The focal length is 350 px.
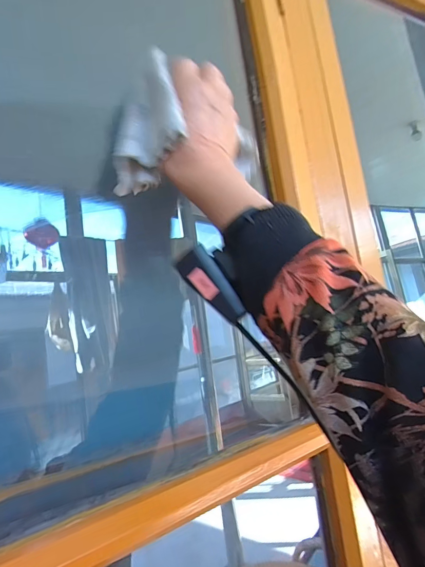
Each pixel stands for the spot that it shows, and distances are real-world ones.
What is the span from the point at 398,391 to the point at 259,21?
1.664 feet

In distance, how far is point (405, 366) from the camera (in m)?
0.18

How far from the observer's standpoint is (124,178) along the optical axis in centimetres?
30.9

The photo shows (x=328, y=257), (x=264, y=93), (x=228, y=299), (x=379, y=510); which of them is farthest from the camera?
(x=264, y=93)

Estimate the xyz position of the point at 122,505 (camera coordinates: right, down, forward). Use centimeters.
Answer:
(-7.1, 17.6, 27.9)

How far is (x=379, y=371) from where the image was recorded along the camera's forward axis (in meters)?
0.19

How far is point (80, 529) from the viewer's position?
25.7 cm

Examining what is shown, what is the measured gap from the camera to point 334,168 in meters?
0.49

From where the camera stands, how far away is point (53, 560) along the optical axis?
0.24 metres

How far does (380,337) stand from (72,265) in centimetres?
187.4

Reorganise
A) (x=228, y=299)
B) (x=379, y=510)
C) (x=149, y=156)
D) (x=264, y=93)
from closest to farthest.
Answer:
(x=379, y=510), (x=228, y=299), (x=149, y=156), (x=264, y=93)

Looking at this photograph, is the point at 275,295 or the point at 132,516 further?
the point at 132,516

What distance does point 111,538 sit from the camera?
0.27m

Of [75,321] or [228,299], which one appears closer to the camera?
[228,299]

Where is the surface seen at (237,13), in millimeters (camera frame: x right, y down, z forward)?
(37, -389, 507)

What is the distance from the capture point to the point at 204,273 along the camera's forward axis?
10.88 inches

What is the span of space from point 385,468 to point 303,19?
58.1 cm

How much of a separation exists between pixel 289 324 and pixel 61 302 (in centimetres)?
168.6

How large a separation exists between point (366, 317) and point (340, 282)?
0.03 m

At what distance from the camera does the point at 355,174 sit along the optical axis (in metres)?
0.49

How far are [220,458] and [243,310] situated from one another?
16.3 centimetres

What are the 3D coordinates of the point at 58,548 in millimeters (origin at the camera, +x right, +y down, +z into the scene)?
(-107, 184, 244)

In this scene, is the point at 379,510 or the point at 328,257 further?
the point at 328,257
